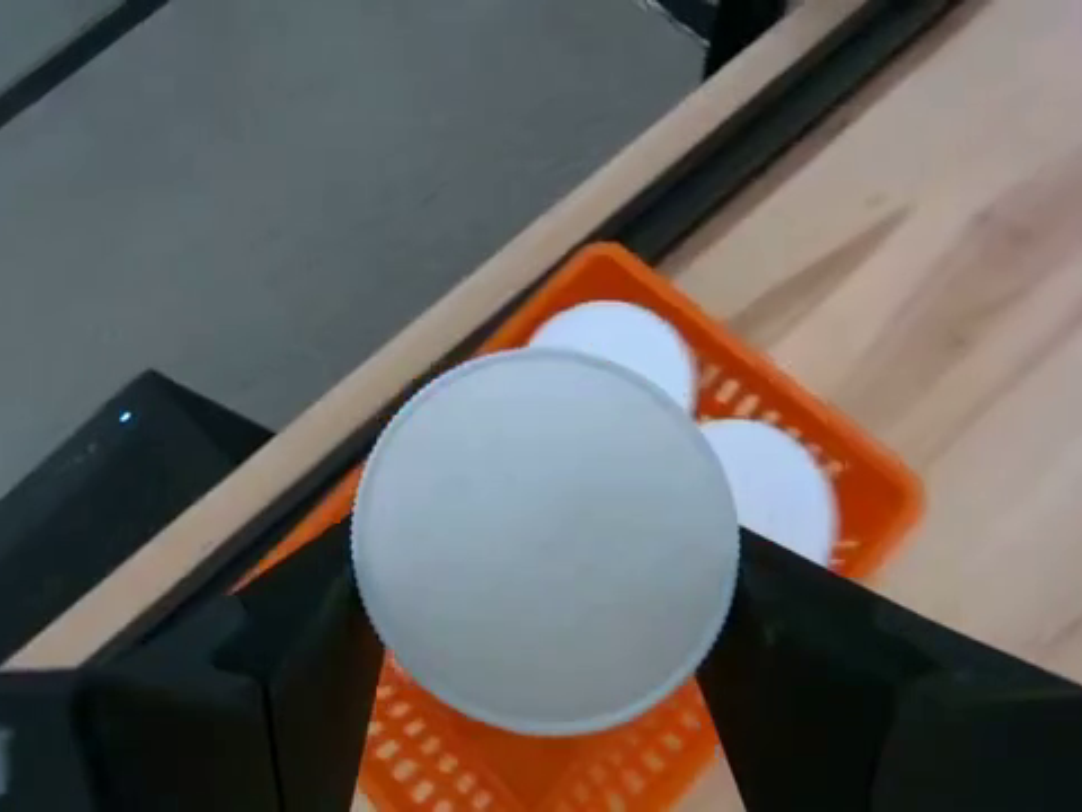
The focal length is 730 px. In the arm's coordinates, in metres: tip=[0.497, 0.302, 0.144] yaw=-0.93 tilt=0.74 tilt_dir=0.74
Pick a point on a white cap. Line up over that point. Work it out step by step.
White cap: pixel (548, 542)
Going straight down, the gripper lands at: (539, 540)
Offset right in the image ≈ 0.001 m
Offset up in the image ≈ -0.007 m
Image right, in the arm's axes = (cos(yaw), sin(yaw)) = (cos(-0.93), sin(-0.93)) = (0.598, -0.802)
Image up, in the arm's axes = (-sin(yaw), cos(yaw)) = (0.802, 0.598)
Move = offset right * image right + offset up * image up = 0.001 * (0.598, -0.802) + (-0.007) * (0.802, 0.598) = (-0.005, -0.005) m
New position = tip + move = (0.497, 0.302) + (-0.005, -0.005) = (0.492, 0.297) m
Length of the move = sqrt((-0.005)^2 + (-0.005)^2) = 0.007 m
Lined up already (within 0.02 m)? 0.007 < 0.02, so yes
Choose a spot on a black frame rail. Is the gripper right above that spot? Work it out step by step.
Black frame rail: pixel (650, 204)
Going straight down, the gripper lands at: (539, 540)
Offset right in the image ≈ 0.043 m
Offset up in the image ≈ 0.141 m
Image right, in the arm's axes = (cos(yaw), sin(yaw)) = (cos(-0.93), sin(-0.93)) = (0.598, -0.802)
Image up, in the arm's axes = (-sin(yaw), cos(yaw)) = (0.802, 0.598)
Move = offset right * image right + offset up * image up = 0.043 * (0.598, -0.802) + 0.141 * (0.802, 0.598) = (0.139, 0.050) m
New position = tip + move = (0.497, 0.302) + (0.139, 0.050) = (0.636, 0.352) m
Length of the move = sqrt(0.139^2 + 0.050^2) = 0.148 m
Lined up (within 0.02 m)? 0.148 >= 0.02, so no
